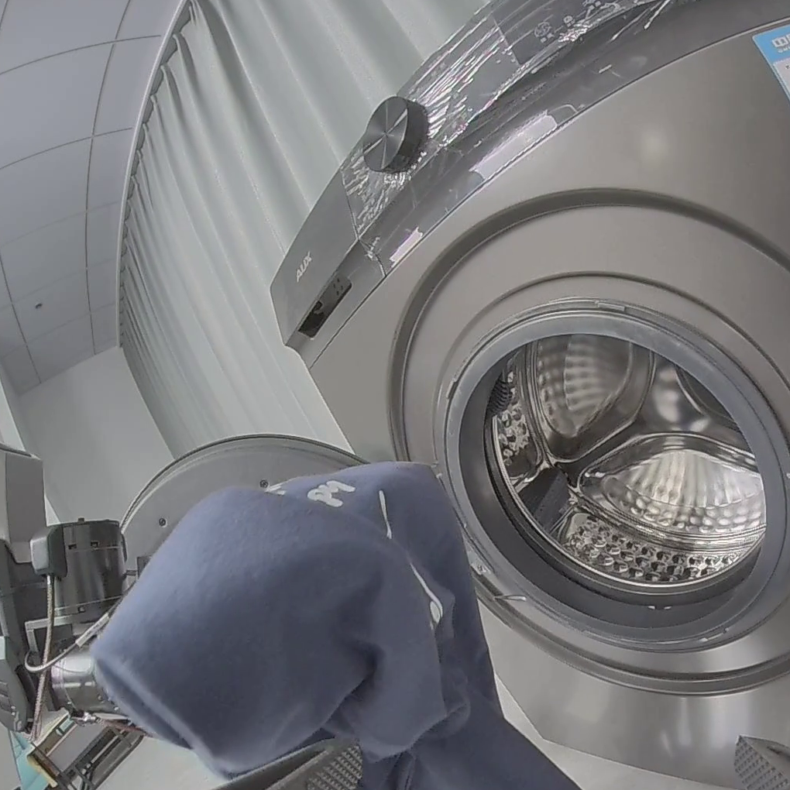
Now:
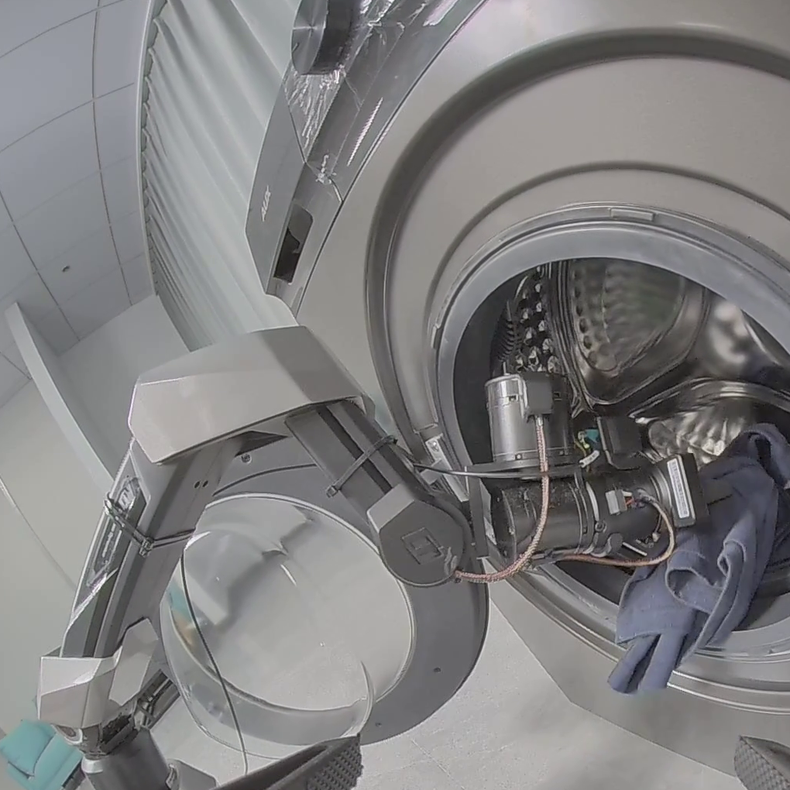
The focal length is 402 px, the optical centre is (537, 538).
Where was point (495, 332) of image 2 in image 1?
[491, 392]
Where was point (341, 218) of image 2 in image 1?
[377, 292]
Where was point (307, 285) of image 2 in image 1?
[331, 342]
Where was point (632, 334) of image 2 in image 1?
[589, 402]
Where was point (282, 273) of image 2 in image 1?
[306, 330]
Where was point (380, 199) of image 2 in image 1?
[420, 279]
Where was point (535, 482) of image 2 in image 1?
moved
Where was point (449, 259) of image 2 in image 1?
[469, 330]
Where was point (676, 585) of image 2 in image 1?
moved
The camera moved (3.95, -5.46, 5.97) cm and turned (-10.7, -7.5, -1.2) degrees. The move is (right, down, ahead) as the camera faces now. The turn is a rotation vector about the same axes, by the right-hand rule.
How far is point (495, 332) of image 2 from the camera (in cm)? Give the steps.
Match in image 1: (491, 392)
Lens distortion: too large to triangulate
Depth by eye ≈ 27.8 cm
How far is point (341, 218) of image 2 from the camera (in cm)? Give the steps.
Match in image 1: (377, 292)
Lens distortion: too large to triangulate
Depth by eye ≈ 21.1 cm
